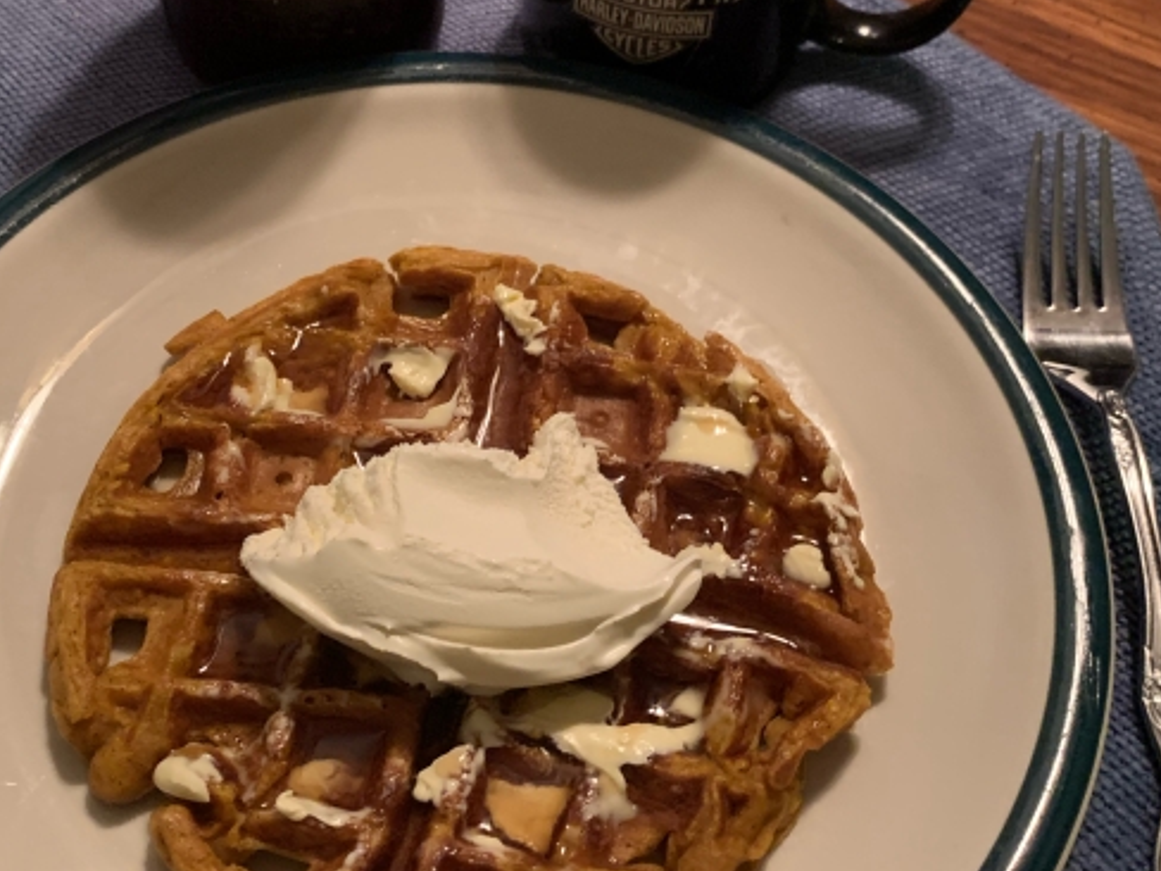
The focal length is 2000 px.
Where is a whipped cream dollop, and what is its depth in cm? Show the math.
Pixel: (477, 565)
Edge pixels: (243, 550), (733, 569)
Apparent size = sqrt((733 - 243)^2 + (569 - 550)^2) = 490 px
True size: about 9.6 cm
Depth = focal length * true size / apparent size = 2000 * 9.6 / 490 = 39.2 cm
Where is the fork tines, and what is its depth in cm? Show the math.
Pixel: (1081, 234)
Edge pixels: (1062, 134), (1074, 310)
Apparent size = sqrt((1074 - 1062)^2 + (310 - 134)^2) = 176 px
True size: about 4.2 cm
Depth = focal length * true size / apparent size = 2000 * 4.2 / 176 = 47.7 cm
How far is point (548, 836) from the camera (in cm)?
38.7
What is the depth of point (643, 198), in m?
0.485
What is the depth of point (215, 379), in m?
0.442
